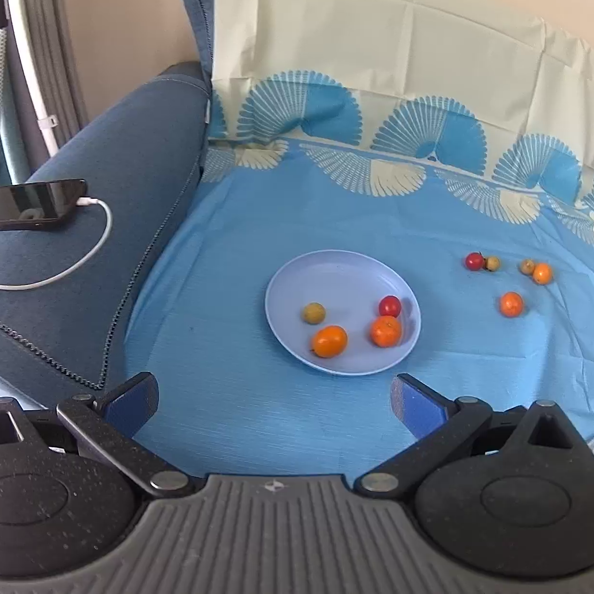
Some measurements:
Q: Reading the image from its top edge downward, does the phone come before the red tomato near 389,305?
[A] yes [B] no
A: A
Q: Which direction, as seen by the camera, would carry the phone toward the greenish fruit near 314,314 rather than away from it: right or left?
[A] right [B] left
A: A
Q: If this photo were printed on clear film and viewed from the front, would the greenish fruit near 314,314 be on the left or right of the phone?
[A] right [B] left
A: A
